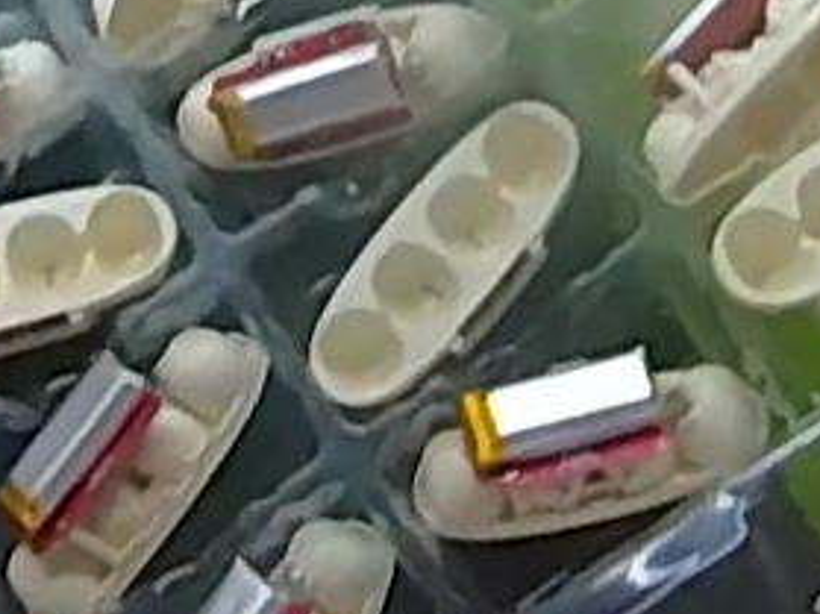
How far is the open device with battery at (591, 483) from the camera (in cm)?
33.2
